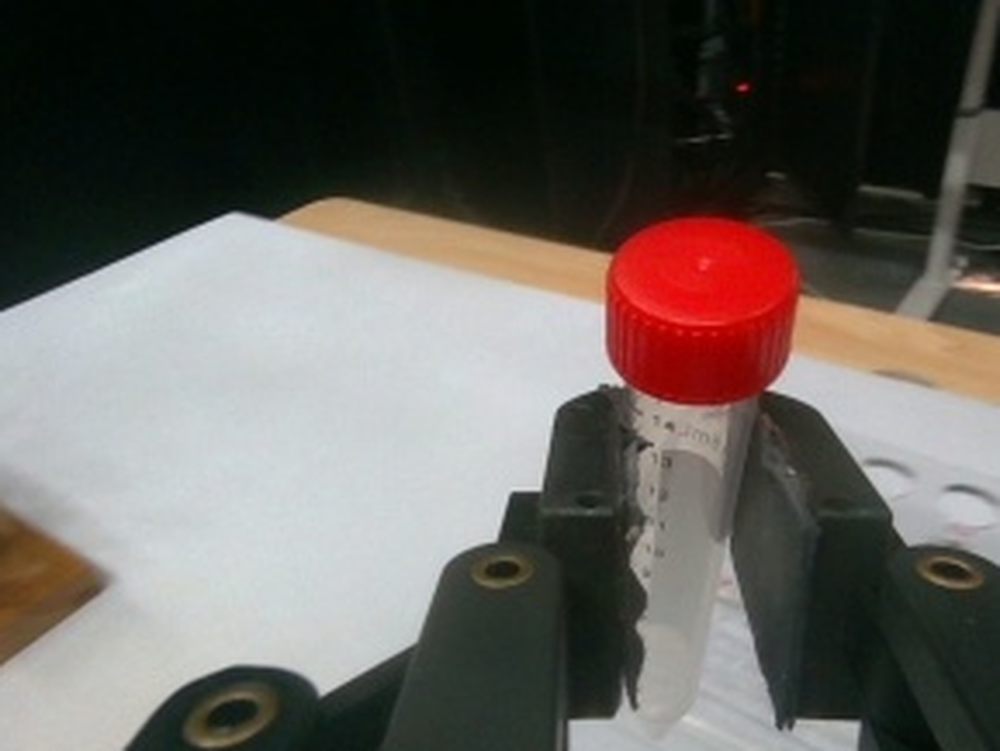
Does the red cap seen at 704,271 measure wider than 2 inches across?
Nope.
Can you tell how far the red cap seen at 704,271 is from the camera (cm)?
Approx. 6.9 centimeters.
